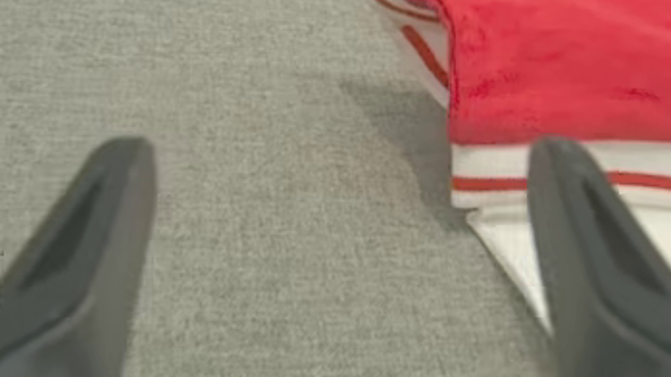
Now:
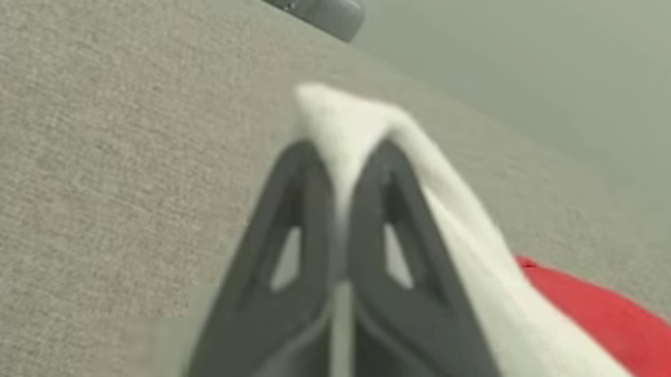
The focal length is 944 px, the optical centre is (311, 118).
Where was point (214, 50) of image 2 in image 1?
out of view
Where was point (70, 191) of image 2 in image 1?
[92, 60]
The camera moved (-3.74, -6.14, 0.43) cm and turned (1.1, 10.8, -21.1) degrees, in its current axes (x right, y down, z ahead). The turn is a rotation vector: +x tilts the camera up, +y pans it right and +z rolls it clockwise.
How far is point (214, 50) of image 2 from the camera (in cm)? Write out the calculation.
In image 1: out of view, so can't triangulate
Estimated depth ~ 34.5 cm
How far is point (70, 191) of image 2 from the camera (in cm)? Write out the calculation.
In image 1: (92, 60)
Lens distortion: small
Corrected for the turn = (92, 60) rotated by (-1.1, -10.8, 21.1) degrees = (-66, -38)
Disparity in y = -38 - 191 = -229 px
Pixels from centre = -38 - 118 = -156 px
Depth = (focal length * move down - pixels from centre * move ahead) / disparity = (944 * (-6.14) - (-156) * 0.43) / (-229) = (-5796.16 - (-67.08)) / (-229) = -5729.08 / (-229) = 25.0 cm
